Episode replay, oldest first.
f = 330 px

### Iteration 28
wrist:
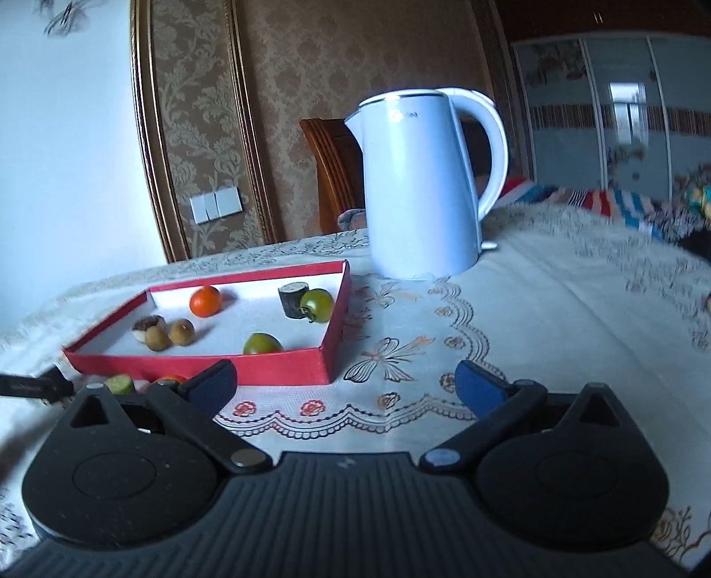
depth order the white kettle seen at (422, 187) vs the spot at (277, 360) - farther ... the white kettle seen at (422, 187)
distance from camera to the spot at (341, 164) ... 129.4 cm
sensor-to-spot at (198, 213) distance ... 102.2 cm
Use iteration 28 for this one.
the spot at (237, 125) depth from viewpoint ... 105.5 cm

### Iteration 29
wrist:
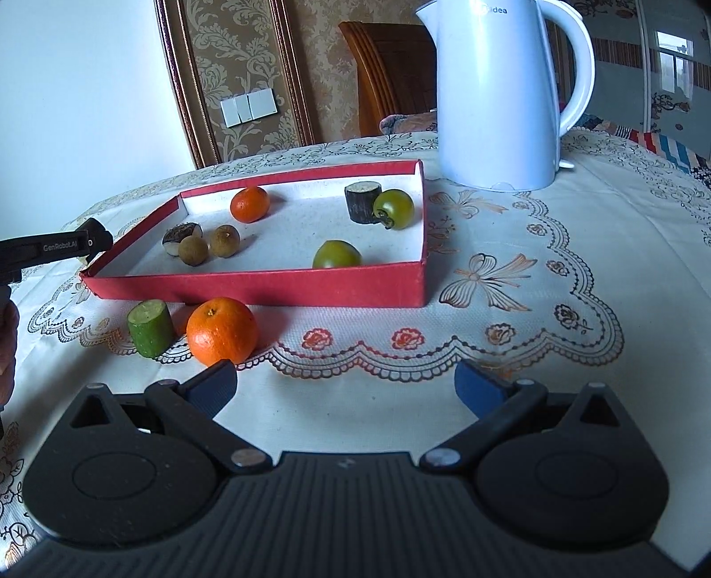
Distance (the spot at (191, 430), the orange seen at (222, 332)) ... 11.3 cm
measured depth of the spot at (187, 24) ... 68.2 cm
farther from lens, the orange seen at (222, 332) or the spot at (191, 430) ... the orange seen at (222, 332)

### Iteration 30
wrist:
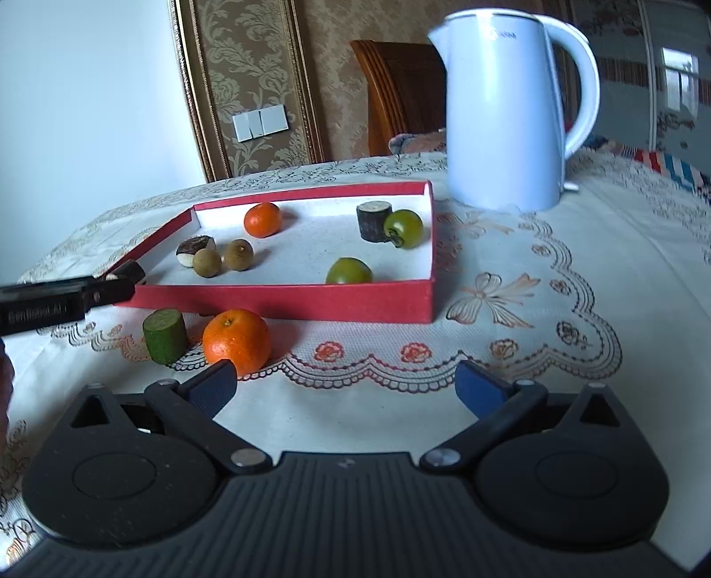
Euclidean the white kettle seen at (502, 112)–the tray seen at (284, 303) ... 29.5 cm
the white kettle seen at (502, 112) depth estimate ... 29.2 cm
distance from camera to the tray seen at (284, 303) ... 21.9 cm
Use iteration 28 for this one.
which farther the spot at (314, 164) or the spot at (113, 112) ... the spot at (314, 164)
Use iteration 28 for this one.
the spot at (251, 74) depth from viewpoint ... 107.5 cm
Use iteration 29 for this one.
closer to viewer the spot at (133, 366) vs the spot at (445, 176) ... the spot at (133, 366)
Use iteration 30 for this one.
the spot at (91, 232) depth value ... 61.1 cm
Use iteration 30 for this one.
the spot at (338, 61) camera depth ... 105.9 cm
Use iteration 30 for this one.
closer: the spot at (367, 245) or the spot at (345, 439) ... the spot at (345, 439)
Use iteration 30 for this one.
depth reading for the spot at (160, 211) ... 57.4 cm
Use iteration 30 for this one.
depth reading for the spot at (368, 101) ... 115.4 cm
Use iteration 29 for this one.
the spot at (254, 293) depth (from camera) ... 21.5 cm
